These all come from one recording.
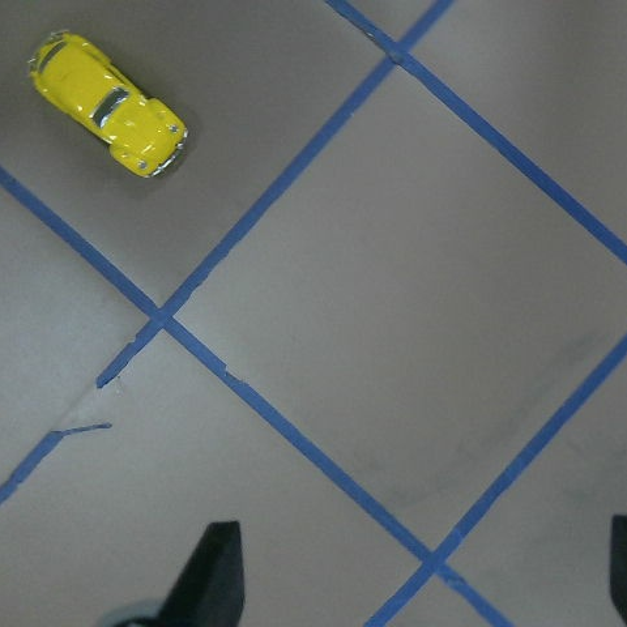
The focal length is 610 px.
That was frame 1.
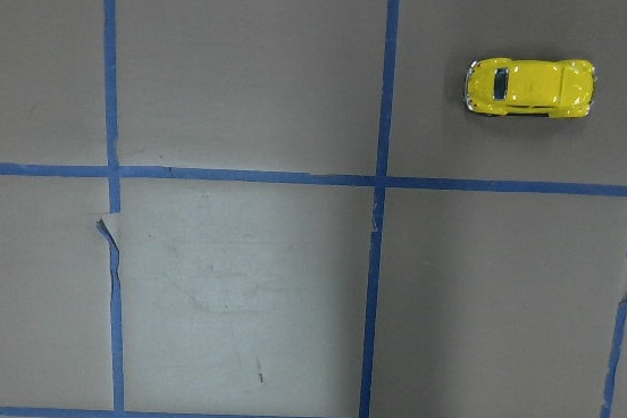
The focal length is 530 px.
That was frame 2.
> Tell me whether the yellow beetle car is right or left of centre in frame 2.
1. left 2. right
2. right
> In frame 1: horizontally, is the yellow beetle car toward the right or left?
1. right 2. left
2. left
